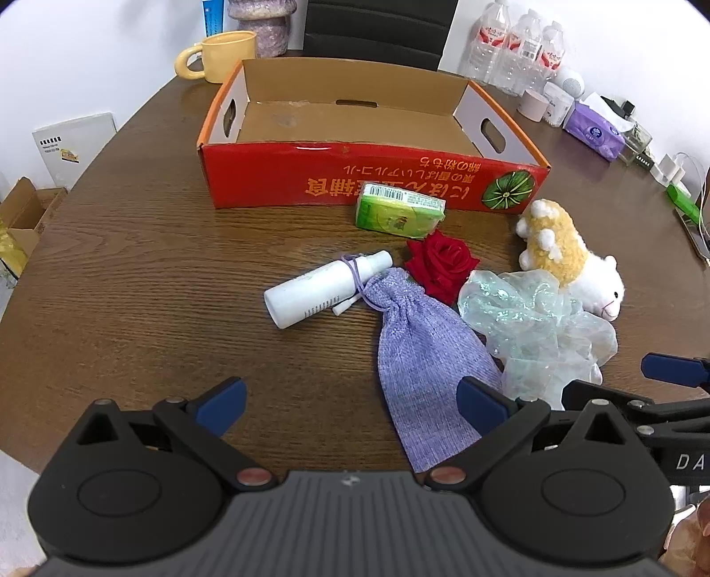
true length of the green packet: 7 cm
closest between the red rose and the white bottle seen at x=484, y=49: the red rose
